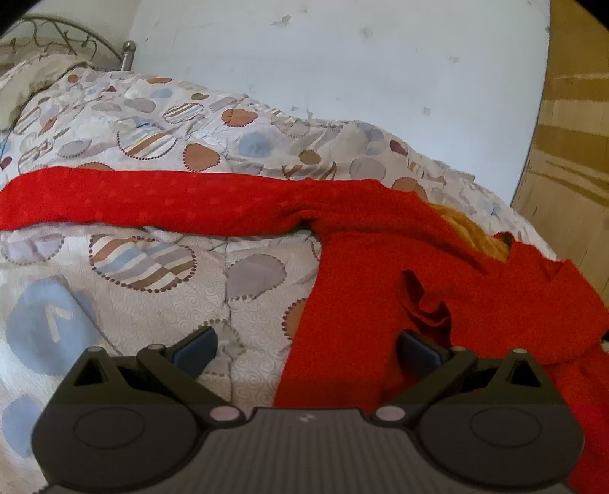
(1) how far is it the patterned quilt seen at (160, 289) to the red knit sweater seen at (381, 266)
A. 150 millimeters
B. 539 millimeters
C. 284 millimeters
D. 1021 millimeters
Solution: A
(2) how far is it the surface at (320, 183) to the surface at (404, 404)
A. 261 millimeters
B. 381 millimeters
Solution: A
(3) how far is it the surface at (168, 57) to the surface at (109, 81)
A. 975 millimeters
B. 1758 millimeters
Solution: A
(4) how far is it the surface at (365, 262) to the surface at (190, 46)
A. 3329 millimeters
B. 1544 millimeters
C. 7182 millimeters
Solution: B
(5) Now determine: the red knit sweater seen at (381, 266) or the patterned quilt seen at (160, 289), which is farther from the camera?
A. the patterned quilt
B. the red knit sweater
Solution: B
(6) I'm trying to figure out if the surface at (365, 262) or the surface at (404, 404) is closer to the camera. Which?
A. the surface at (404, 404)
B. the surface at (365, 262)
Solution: A
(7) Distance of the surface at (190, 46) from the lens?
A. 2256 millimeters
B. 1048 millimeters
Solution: B
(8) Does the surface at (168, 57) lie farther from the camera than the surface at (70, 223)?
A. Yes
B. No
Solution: A
